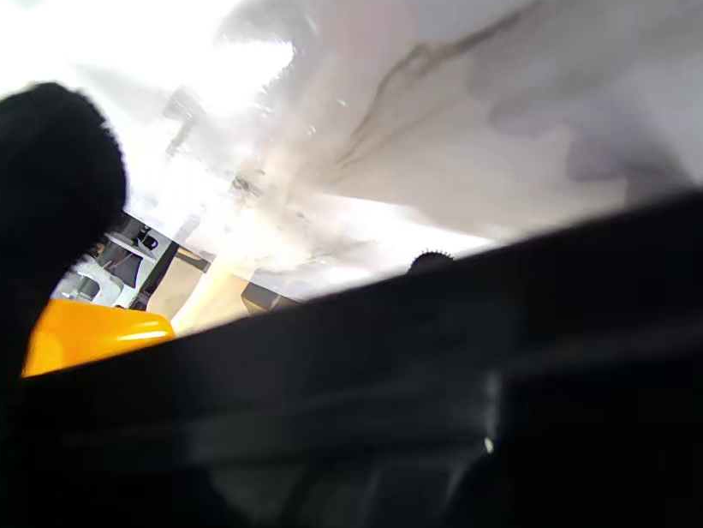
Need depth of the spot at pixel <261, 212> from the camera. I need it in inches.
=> 13.0in.
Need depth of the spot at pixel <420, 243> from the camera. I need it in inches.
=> 8.9in.
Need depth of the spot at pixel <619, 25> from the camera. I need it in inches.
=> 3.0in.
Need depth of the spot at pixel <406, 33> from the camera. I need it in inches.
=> 4.1in.
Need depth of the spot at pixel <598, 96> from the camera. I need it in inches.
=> 3.6in.
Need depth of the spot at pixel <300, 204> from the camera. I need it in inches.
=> 10.6in.
